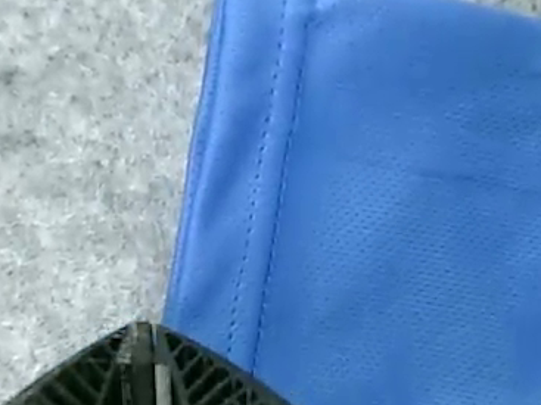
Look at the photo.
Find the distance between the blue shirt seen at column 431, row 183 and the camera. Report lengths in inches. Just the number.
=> 5.7
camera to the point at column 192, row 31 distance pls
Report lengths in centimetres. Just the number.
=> 14.7
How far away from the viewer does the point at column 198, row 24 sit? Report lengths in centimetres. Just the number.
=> 14.8
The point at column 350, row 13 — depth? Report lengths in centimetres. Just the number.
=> 14.5
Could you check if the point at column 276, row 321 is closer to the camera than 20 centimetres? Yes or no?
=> Yes
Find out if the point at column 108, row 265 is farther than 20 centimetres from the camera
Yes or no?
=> No
